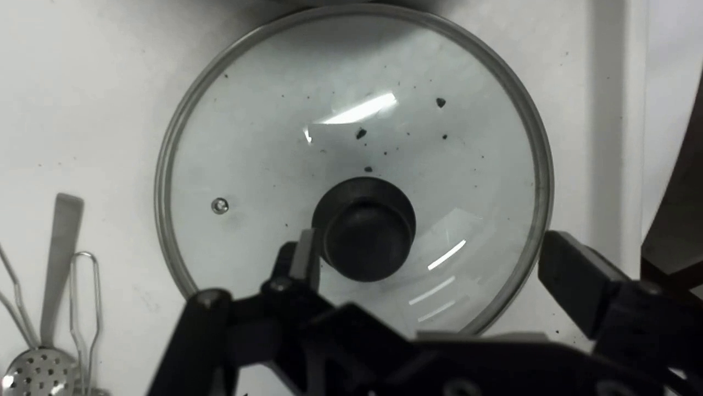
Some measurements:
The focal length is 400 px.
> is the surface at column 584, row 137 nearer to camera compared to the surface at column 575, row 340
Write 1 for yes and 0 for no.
1
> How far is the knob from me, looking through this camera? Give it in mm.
215
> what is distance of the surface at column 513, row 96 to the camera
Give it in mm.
255
